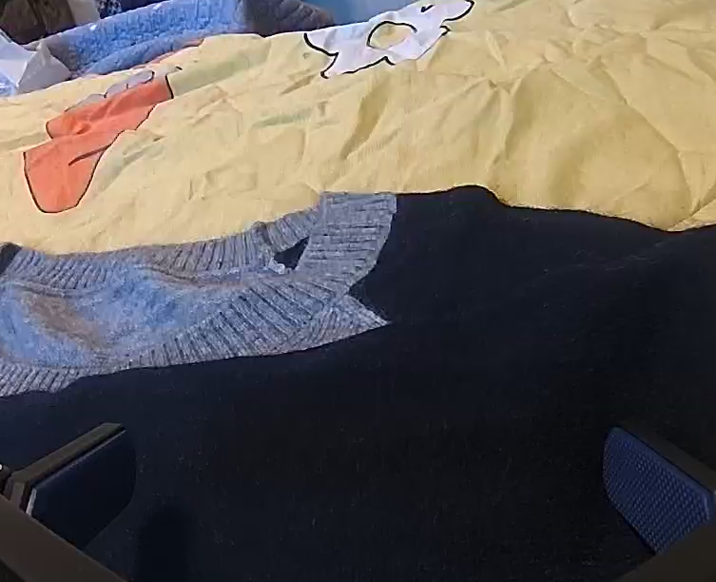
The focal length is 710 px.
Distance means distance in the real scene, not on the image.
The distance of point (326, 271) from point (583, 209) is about 0.088 m.
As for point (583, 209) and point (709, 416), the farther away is point (583, 209).
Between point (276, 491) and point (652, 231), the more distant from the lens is point (652, 231).
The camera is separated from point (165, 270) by 0.260 m.
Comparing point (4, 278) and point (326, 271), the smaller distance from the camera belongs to point (326, 271).
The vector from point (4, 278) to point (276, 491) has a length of 0.206 m.
